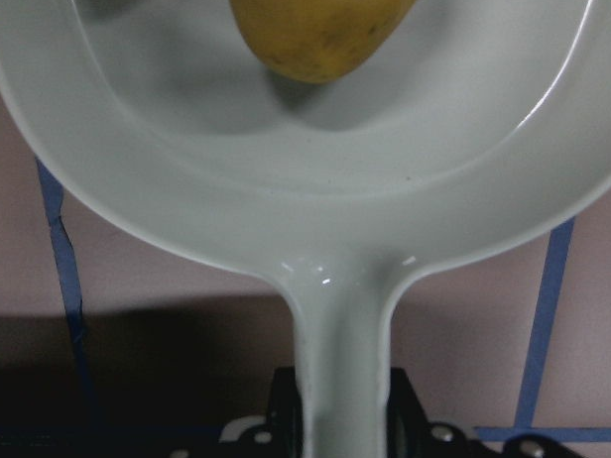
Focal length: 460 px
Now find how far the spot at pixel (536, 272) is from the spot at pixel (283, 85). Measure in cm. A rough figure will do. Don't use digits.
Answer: Fifteen centimetres.
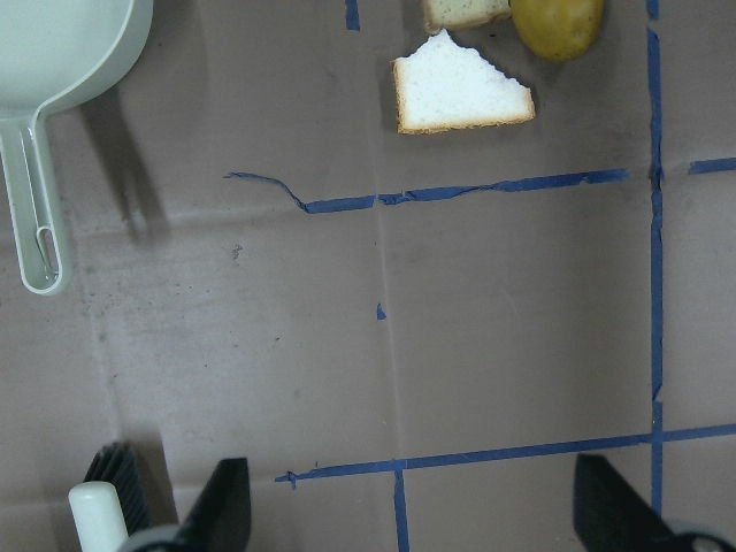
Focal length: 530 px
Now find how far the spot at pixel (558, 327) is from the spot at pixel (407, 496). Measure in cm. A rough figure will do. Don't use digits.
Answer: Twenty-one centimetres.
